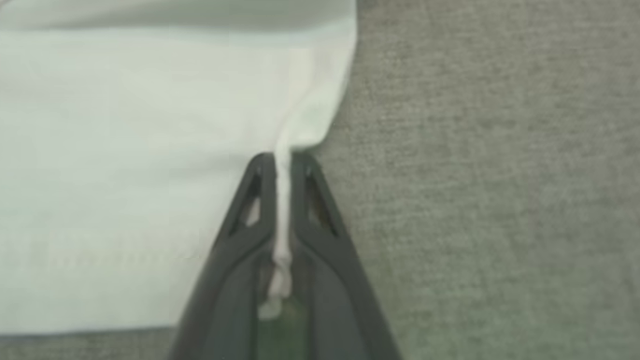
1. camera to the point at [438, 58] distance pls
Give it in cm. Digits only.
10.6
2. How much distance lies between the point at [40, 212] and the point at [115, 92], point to point in cm? Digits only.
2.9
3. Estimate the camera's range to the point at [40, 212]. Give it in cm. Digits only.
8.7
4. Does the point at [8, 338] lie beyond 5cm of the camera?
Yes.
5. How far does the point at [536, 149] sit from the point at [8, 338] in cm? Digits only.
11.5
6. Find the real distance, not the image one, between the point at [438, 58] and the point at [162, 60]. Give it in cm. Digits only.
6.4
